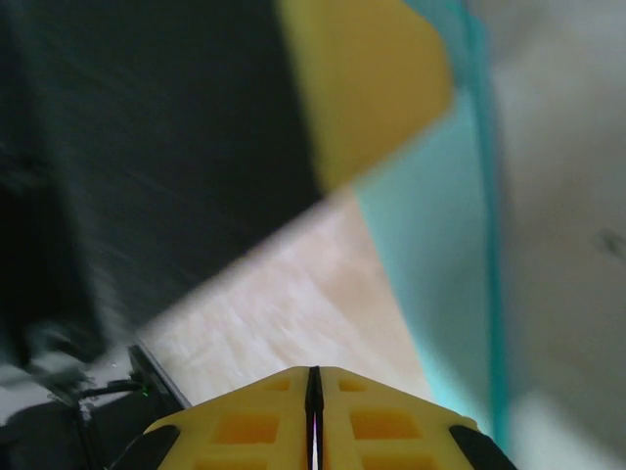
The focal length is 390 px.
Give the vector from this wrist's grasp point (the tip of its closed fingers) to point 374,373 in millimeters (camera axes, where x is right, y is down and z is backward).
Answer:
(20, 11, -39)

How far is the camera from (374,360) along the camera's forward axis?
0.427ft

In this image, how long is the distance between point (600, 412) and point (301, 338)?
107 mm

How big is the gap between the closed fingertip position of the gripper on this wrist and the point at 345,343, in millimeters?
49

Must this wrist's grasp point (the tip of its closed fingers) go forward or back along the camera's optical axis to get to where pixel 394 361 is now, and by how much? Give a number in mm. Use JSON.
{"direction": "forward", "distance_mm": 29}

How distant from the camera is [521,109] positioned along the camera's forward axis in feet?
0.254

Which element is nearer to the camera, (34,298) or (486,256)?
(34,298)

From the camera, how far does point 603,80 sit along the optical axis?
66mm

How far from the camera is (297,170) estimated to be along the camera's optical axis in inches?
1.91

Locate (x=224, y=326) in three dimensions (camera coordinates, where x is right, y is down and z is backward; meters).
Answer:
(-0.053, 0.052, -0.230)

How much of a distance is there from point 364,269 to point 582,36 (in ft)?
0.260

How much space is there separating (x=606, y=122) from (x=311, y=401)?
0.076 m

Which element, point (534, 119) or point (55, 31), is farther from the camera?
point (534, 119)

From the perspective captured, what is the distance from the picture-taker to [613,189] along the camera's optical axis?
6.9 cm

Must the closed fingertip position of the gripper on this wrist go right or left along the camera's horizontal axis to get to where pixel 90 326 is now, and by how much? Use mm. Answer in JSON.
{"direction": "left", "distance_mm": 33}

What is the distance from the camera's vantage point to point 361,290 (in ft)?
0.419

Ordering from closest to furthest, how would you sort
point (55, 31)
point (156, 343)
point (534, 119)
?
point (55, 31)
point (534, 119)
point (156, 343)

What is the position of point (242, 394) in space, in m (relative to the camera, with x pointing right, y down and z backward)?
(-0.014, 0.030, -0.075)

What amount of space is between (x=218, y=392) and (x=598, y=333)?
243 millimetres

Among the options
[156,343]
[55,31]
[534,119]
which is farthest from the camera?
[156,343]

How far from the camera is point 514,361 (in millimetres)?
91

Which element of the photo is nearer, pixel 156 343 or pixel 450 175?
pixel 450 175

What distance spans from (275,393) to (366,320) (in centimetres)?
6.0

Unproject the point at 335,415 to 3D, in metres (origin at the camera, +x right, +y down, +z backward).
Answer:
(0.004, 0.030, -0.066)

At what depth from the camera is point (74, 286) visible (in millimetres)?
57

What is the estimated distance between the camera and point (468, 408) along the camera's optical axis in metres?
0.104
